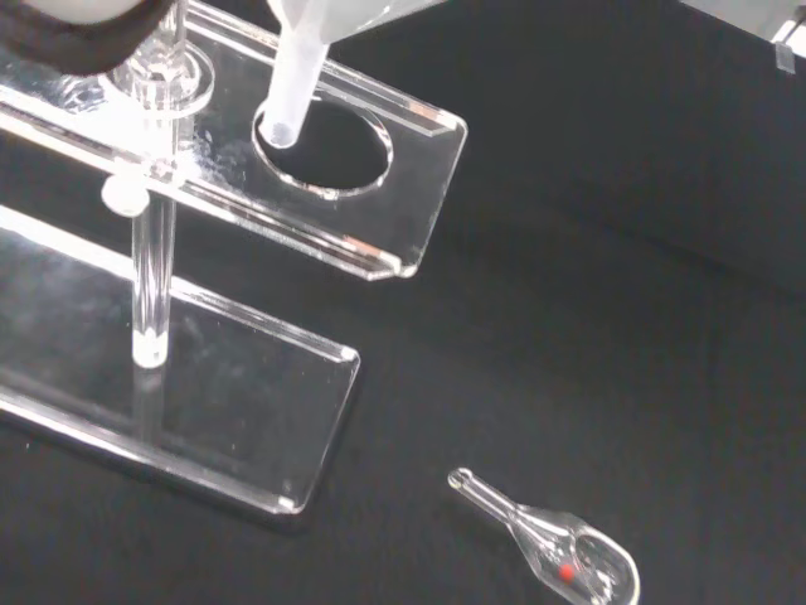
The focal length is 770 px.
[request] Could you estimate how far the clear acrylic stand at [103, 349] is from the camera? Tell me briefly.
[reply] Roughly 38.6 cm from the viewpoint.
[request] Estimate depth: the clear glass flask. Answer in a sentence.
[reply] Its depth is about 38.5 cm.
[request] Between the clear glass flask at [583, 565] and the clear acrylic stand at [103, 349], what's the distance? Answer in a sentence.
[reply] I get 26.2 cm.
